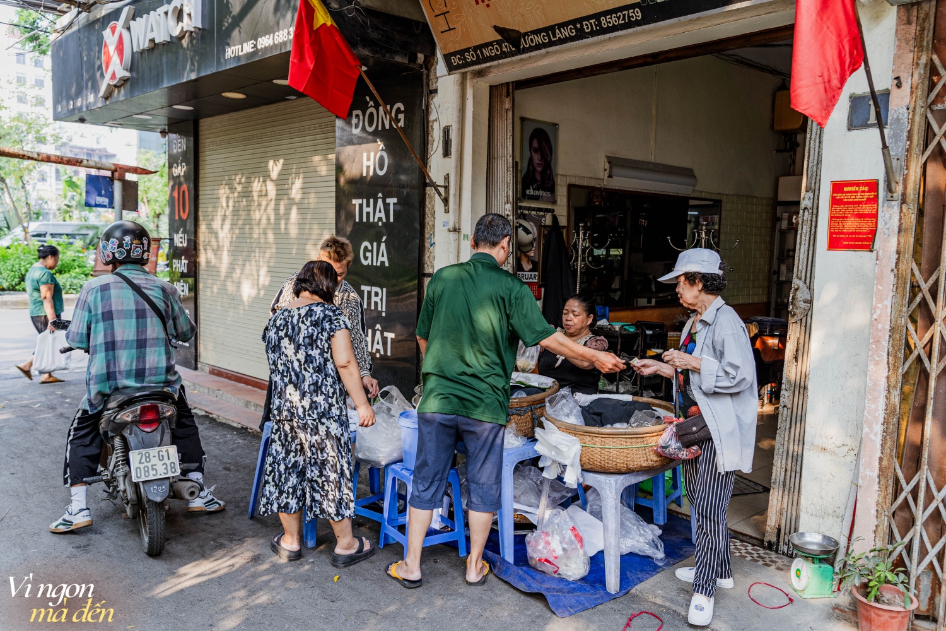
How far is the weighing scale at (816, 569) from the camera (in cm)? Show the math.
Edge pixels: (813, 532), (813, 598)
Actual size ≈ 34.8 cm
Size in pixels = 598 − 532 = 66 px
Focal length ≈ 700 px
Distance from the camera = focal length × actual size ÷ size in pixels = 700 × 34.8 ÷ 66 = 369.1 cm
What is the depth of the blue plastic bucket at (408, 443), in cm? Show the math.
Edge pixels: (406, 410), (413, 469)
Actual size ≈ 35.5 cm
Size in pixels = √((413 − 406)² + (469 − 410)²) = 59 px
Distance from the camera = focal length × actual size ÷ size in pixels = 700 × 35.5 ÷ 59 = 421.2 cm
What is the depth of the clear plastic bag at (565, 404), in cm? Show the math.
Edge pixels: (546, 410), (581, 410)
Actual size ≈ 21.0 cm
Size in pixels = 581 − 546 = 35 px
Distance from the camera = focal length × actual size ÷ size in pixels = 700 × 21.0 ÷ 35 = 420.0 cm
